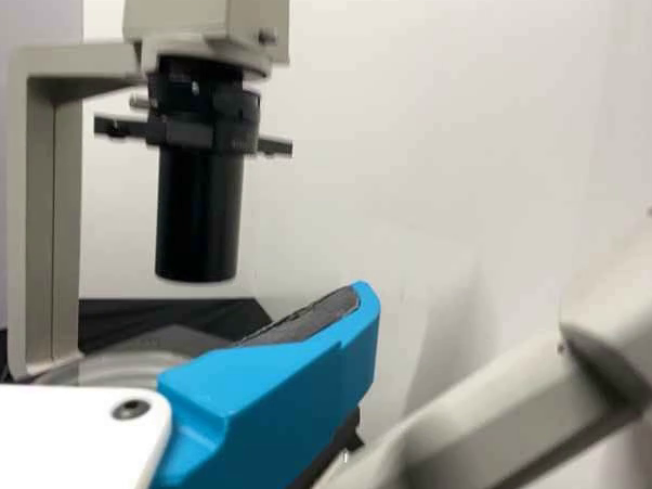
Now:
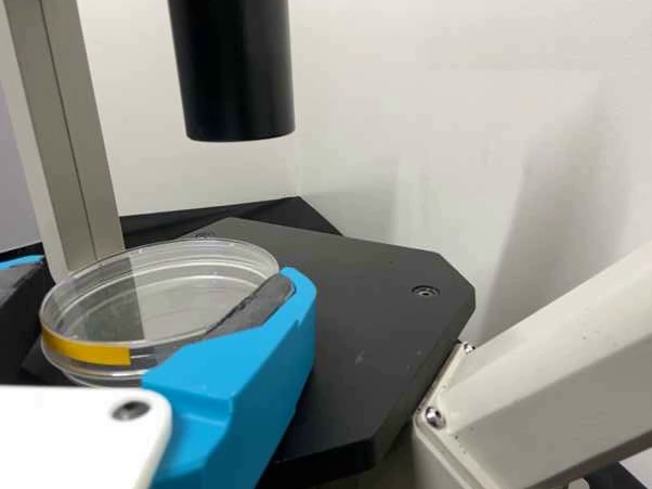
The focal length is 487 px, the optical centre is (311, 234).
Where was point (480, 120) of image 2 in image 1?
[401, 266]
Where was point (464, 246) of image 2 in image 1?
[383, 371]
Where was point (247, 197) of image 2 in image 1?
[203, 294]
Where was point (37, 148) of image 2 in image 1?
[30, 255]
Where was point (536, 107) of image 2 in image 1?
[439, 266]
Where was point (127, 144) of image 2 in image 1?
[97, 231]
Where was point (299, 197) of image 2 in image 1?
[253, 299]
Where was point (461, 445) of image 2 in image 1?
out of view
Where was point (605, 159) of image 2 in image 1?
[482, 318]
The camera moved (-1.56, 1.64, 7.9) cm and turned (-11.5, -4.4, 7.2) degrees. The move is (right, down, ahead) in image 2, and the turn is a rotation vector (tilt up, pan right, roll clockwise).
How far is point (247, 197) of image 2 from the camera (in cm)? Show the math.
Same point in image 1: (203, 294)
Lens distortion: small
Corrected for the turn = (203, 294) rotated by (11.5, 4.4, -7.2) degrees = (244, 206)
Disparity in y = 206 - 197 = 9 px, too small to triangulate
Depth by eye ~ 118.0 cm
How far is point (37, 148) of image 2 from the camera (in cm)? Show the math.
Same point in image 1: (30, 255)
Lens distortion: small
Corrected for the turn = (30, 255) rotated by (11.5, 4.4, -7.2) degrees = (75, 190)
Disparity in y = 190 - 148 = 42 px
Pixels from centre = 190 - 234 = -44 px
Depth = (focal length * move down - pixels from centre * move ahead) / disparity = (487 * 1.64 - (-44) * 7.9) / 42 = (798.68 - (-347.6)) / 42 = 1146.28 / 42 = 27.3 cm
